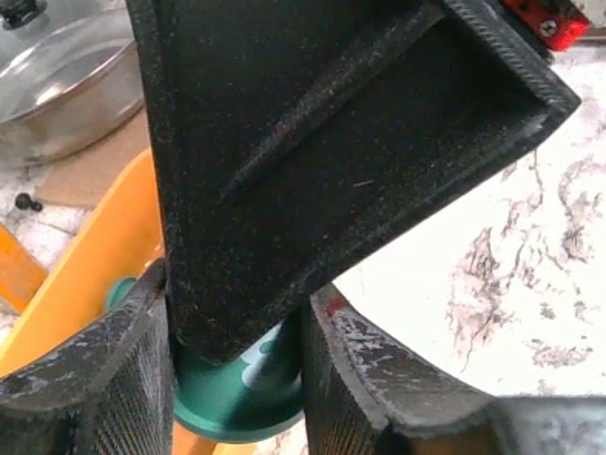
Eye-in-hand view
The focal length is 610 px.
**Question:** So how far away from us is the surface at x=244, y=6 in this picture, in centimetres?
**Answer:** Roughly 8.6 centimetres.

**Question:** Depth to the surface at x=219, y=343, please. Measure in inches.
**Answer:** The camera is 4.6 inches from the surface at x=219, y=343.

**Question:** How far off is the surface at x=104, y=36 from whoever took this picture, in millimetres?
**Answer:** The camera is 630 millimetres from the surface at x=104, y=36.

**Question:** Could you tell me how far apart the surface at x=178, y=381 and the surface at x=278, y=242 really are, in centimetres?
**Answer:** That's roughly 4.4 centimetres.

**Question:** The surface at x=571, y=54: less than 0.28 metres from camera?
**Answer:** No

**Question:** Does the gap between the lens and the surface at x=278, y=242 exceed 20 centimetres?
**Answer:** No

